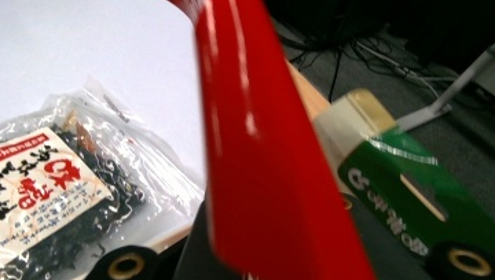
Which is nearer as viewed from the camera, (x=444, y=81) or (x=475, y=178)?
(x=475, y=178)

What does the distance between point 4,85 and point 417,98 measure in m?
1.77

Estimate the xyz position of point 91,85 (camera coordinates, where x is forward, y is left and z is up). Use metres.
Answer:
(0.339, 0.181, 0.063)

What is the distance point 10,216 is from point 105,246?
7.1 cm

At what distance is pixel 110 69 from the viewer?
0.36 metres

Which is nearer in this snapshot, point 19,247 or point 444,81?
point 19,247

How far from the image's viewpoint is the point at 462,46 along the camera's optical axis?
66.14 inches

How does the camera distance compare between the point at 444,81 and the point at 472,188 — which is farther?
the point at 444,81

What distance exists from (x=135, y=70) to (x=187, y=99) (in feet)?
0.26

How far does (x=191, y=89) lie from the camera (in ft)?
1.21

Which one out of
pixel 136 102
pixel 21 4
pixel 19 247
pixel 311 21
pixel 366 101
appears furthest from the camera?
pixel 311 21

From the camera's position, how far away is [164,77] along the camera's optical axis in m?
0.37

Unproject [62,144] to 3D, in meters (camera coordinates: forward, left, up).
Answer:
(0.263, 0.167, -0.004)

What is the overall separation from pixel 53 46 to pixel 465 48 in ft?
6.54

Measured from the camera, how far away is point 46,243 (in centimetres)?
21.1

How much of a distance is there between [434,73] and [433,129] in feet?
1.67

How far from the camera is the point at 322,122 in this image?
0.16 metres

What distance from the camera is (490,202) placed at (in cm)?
126.5

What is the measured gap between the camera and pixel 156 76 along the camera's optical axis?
37.0cm

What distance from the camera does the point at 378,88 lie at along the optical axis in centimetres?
160.7

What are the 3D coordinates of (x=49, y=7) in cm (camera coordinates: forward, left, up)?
(40.6, 28.0, 18.7)

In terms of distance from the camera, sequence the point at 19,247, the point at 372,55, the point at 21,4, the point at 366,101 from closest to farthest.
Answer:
the point at 366,101, the point at 19,247, the point at 21,4, the point at 372,55

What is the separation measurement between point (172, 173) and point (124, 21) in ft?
0.89
